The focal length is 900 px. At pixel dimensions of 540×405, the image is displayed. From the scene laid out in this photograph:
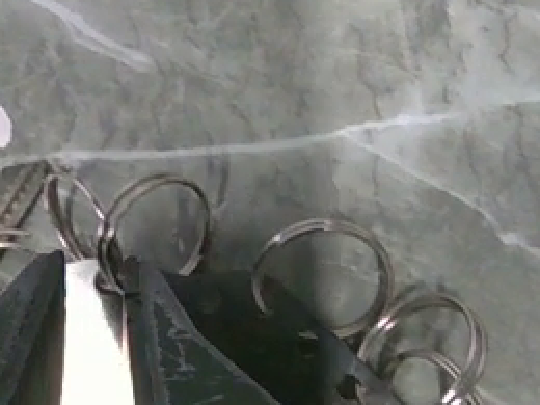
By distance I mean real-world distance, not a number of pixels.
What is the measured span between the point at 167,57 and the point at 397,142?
0.145 feet

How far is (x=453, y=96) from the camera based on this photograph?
0.156 m

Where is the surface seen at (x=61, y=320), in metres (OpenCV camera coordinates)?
(-0.032, 0.018, 0.135)

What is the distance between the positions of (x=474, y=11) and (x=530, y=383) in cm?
6.1

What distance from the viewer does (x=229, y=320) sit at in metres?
0.161

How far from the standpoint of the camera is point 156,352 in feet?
0.327

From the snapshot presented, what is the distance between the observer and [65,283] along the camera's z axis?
0.493ft

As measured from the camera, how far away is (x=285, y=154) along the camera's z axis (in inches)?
6.31

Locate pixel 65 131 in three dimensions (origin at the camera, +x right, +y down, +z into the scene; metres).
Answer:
(-0.039, -0.013, 0.168)

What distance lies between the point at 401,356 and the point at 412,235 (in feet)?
0.066

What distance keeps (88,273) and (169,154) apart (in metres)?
0.027

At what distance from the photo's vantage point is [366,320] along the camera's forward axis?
0.517 ft

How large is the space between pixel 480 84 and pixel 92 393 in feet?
0.289

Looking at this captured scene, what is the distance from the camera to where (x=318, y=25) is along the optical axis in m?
0.160

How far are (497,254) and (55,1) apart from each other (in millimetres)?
92

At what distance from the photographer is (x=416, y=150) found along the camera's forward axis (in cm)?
15.7

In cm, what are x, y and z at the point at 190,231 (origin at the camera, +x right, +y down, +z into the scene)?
(-1.5, 0.5, 16.3)

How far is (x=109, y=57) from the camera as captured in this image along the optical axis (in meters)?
0.166
